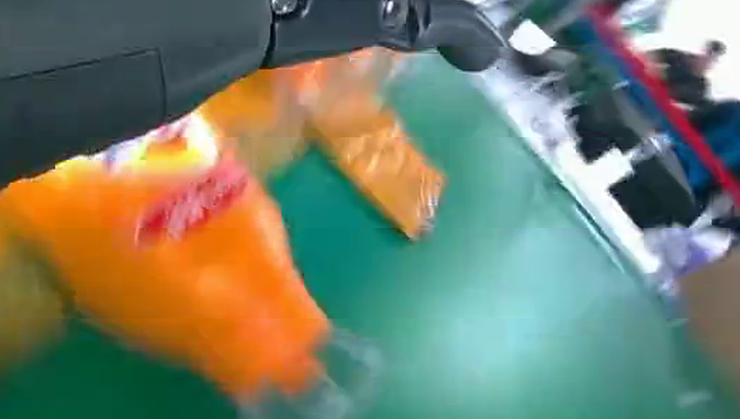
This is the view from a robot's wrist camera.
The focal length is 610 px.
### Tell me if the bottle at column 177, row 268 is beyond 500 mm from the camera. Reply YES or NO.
NO

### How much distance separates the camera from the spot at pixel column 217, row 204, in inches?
The distance between the lens and the spot at pixel column 217, row 204 is 8.9 in.

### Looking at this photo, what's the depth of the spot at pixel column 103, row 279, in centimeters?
The range from the camera to the spot at pixel column 103, row 279 is 21.1 cm.

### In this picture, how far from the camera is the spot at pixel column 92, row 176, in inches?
From where the picture was taken, the spot at pixel column 92, row 176 is about 8.2 in away.

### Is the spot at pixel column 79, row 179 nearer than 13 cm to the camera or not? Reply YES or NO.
NO

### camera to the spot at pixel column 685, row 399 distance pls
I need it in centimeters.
The spot at pixel column 685, row 399 has a depth from the camera of 67.9 cm.

